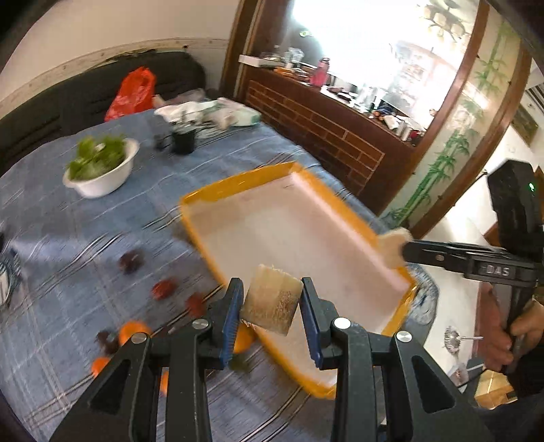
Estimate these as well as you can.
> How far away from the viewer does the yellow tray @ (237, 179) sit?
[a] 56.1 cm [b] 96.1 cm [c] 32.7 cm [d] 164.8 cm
c
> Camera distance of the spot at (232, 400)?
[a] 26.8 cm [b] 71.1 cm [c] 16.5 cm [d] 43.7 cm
c
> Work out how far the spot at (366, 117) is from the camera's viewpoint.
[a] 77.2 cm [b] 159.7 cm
a
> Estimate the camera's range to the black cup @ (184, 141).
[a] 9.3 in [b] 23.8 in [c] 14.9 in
c
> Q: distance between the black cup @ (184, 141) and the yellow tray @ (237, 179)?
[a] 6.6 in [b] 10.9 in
a
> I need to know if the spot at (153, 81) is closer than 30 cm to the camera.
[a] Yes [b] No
b
